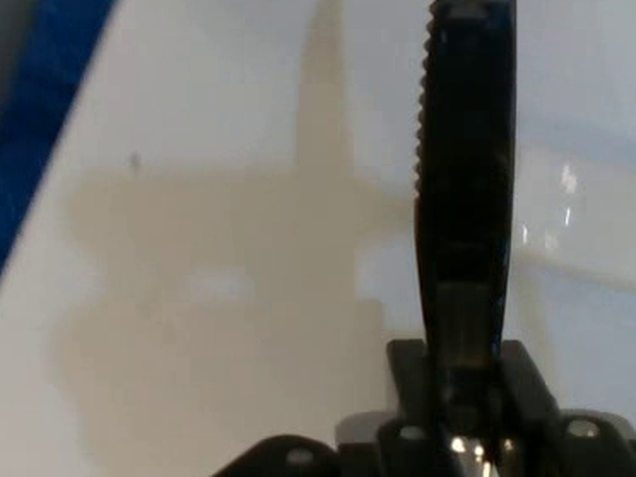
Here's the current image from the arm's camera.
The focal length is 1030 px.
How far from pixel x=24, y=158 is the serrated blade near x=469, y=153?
The serrated blade near x=469, y=153 and pixel x=24, y=158 are 14 inches apart.
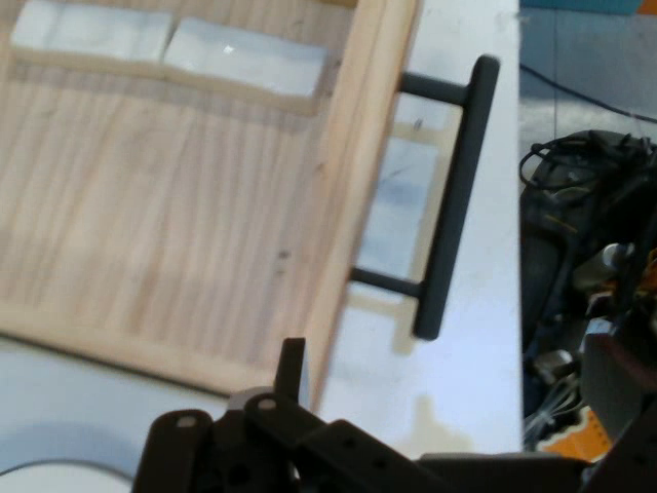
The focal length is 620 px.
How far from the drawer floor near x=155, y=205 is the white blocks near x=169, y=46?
The white blocks near x=169, y=46 and the drawer floor near x=155, y=205 are 4 inches apart.
